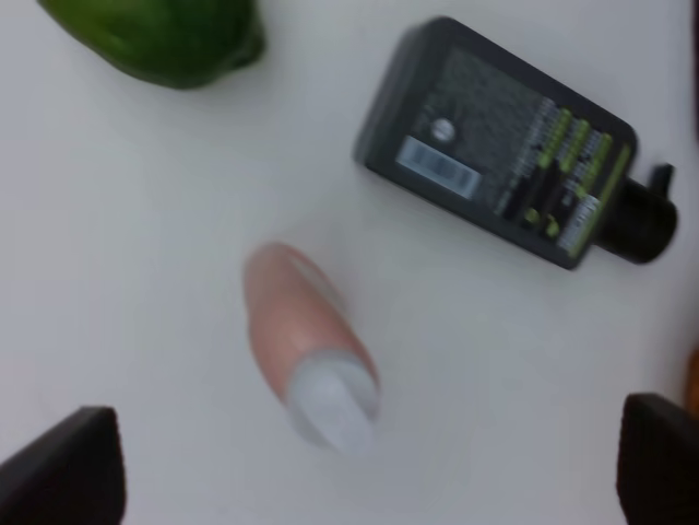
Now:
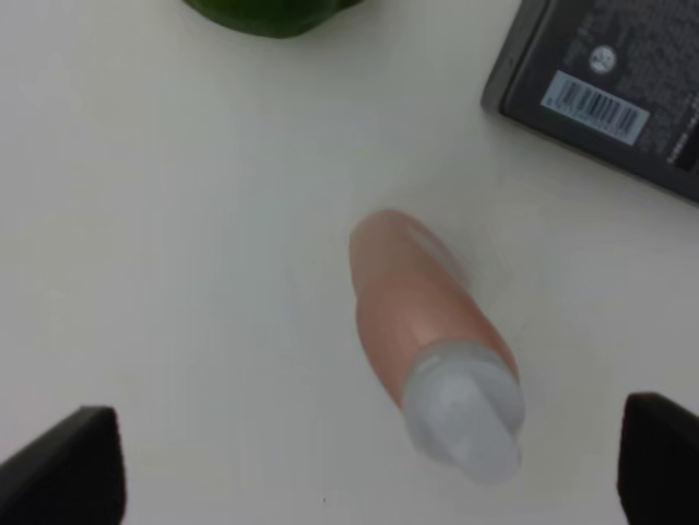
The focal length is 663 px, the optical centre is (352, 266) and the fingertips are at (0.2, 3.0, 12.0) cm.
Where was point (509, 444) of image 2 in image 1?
[366, 427]
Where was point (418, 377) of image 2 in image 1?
[297, 377]
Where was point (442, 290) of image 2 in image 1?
[317, 309]
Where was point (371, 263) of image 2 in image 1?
[260, 285]
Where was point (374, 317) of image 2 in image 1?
[261, 330]
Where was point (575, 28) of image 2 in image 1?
[420, 104]
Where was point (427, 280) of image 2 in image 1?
[305, 300]
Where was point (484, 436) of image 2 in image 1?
[347, 422]
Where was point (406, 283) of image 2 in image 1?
[288, 302]
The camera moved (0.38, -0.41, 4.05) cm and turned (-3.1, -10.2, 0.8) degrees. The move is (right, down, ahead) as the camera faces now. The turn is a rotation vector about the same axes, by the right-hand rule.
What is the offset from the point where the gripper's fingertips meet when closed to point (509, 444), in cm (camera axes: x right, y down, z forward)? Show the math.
Same point in image 1: (366, 427)
Lens distortion: small
Without the rotation = (366, 427) rotated by (3.1, 10.2, -0.8) degrees = (487, 391)
Shift in y = 391 − 444 = -53 px
Pixels from centre = 391 − 266 = 125 px
Depth = (focal length × move down − pixels from centre × move ahead) / shift = (663 × (-0.41) − 125 × 4.05) / (-53) = (-271.83 − 506.25) / (-53) = -778.08 / (-53) = 14.7 cm
Right of the camera = (x − centre x) × depth / focal length = (509 − 352) × 14.7 / 663 = 3.5 cm
Down from the camera = (y − centre y) × depth / focal length = (444 − 266) × 14.7 / 663 = 3.9 cm
From the fingertips = (right, down, depth) − fingertips = (3.5, 3.9, 14.7) − (0.2, 3.0, 12.0) = (3.3, 0.9, 2.7) cm
Between the fingers? no
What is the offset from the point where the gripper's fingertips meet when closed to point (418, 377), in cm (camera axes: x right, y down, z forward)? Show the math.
Same point in image 1: (297, 377)
Lens distortion: small
Without the rotation = (297, 377) rotated by (3.1, 10.2, -0.8) degrees = (417, 340)
Shift in y = 340 − 377 = -37 px
Pixels from centre = 340 − 266 = 74 px
Depth = (focal length × move down − pixels from centre × move ahead) / shift = (663 × (-0.41) − 74 × 4.05) / (-37) = (-271.83 − 299.7) / (-37) = -571.53 / (-37) = 15.4 cm
Right of the camera = (x − centre x) × depth / focal length = (418 − 352) × 15.4 / 663 = 1.5 cm
Down from the camera = (y − centre y) × depth / focal length = (377 − 266) × 15.4 / 663 = 2.6 cm
From the fingertips = (right, down, depth) − fingertips = (1.5, 2.6, 15.4) − (0.2, 3.0, 12.0) = (1.3, -0.4, 3.4) cm
Between the fingers? no
